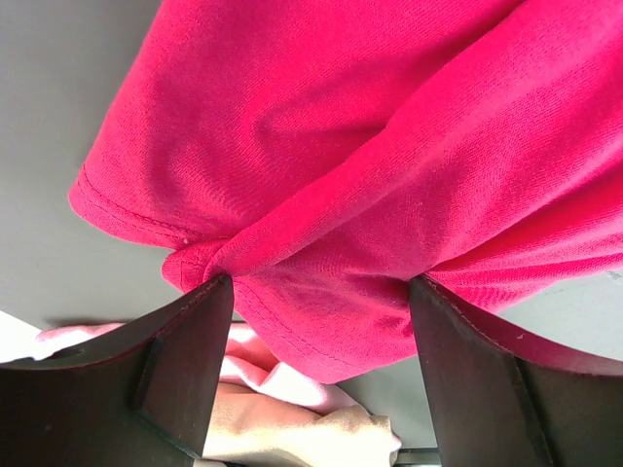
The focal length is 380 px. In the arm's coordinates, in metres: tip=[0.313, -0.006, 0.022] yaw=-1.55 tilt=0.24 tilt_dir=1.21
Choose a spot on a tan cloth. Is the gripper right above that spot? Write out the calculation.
Tan cloth: pixel (258, 430)
Going straight down, the gripper lands at: (318, 283)
Offset right in the picture ≈ -0.027 m
Offset up in the picture ≈ -0.095 m
Picture right, in the arm's axes = (cos(yaw), sin(yaw)) = (cos(-1.55), sin(-1.55)) = (0.021, -1.000)
Picture up, in the arm's axes = (-sin(yaw), cos(yaw)) = (1.000, 0.021)
Move = offset right · picture right + offset up · picture up = -0.027 · (0.021, -1.000) + (-0.095) · (1.000, 0.021) = (-0.096, 0.025) m
Goal = tip + move = (0.313, -0.006) + (-0.096, 0.025) = (0.217, 0.019) m
Distance to move = √((-0.096)² + 0.025²) = 0.099 m
Lined up (within 0.02 m)? 0.099 ≥ 0.02, so no
